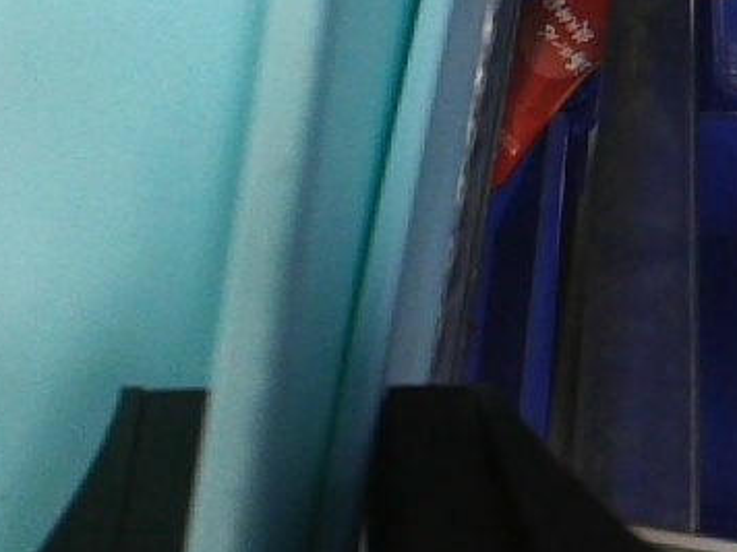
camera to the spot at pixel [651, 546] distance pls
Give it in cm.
Approximately 8.4 centimetres.

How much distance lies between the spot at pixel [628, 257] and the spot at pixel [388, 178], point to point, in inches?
Approximately 10.3 inches.

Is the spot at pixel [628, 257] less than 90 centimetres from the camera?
Yes.

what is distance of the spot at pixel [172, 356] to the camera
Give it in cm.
Approximately 15.9 centimetres.

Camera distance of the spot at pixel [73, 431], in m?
Approximately 0.161 metres.

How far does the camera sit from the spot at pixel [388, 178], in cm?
Approximately 11.5 centimetres.

